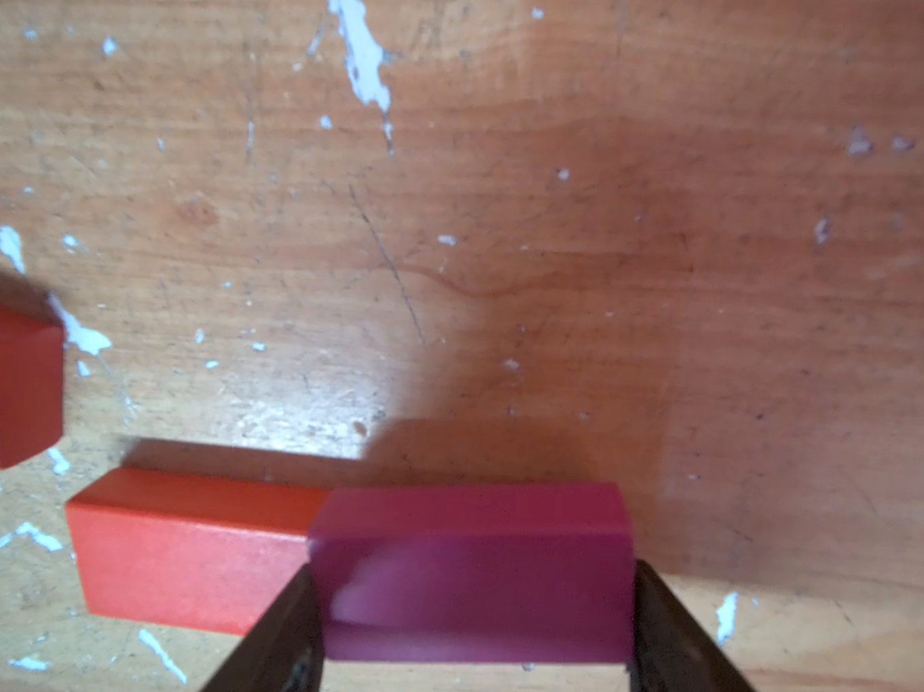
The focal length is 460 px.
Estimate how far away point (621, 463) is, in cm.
9.9
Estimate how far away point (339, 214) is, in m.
0.094
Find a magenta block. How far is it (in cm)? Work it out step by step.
Position in the image: (451, 572)
Edges: (311, 573), (633, 573)
Size in the image = 633 - 311 = 322 px
Physical size: about 6.0 cm
Depth = focal length * physical size / size in the image = 460 * 6.0 / 322 = 8.6 cm
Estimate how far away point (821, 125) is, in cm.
8.0
